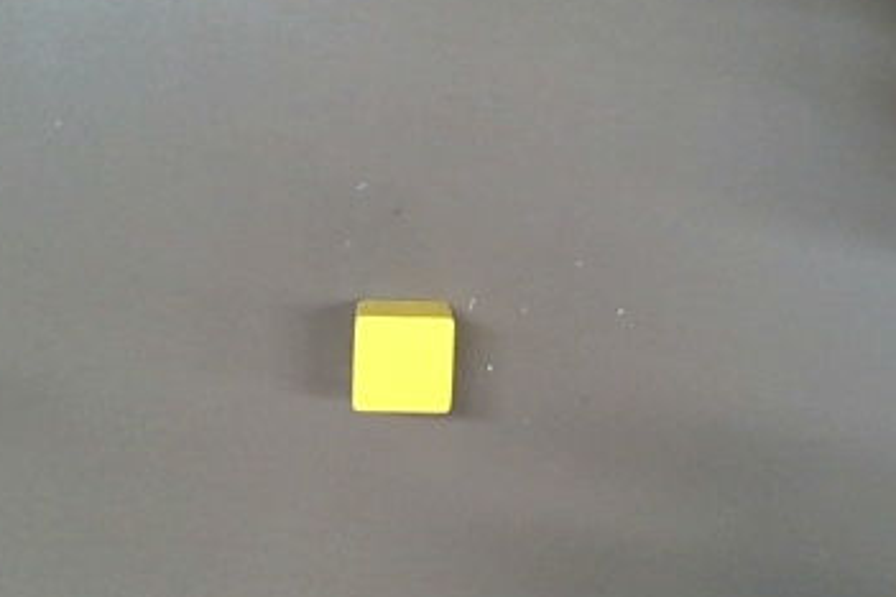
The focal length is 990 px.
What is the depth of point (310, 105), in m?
0.52
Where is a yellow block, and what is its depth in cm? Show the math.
Position in the image: (402, 338)
Edges: (353, 357), (453, 357)
Apparent size = 453 - 353 = 100 px
True size ≈ 5.0 cm
Depth = focal length · true size / apparent size = 990 · 5.0 / 100 = 49.5 cm
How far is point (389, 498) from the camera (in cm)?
55.9
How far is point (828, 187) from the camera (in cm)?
53.0
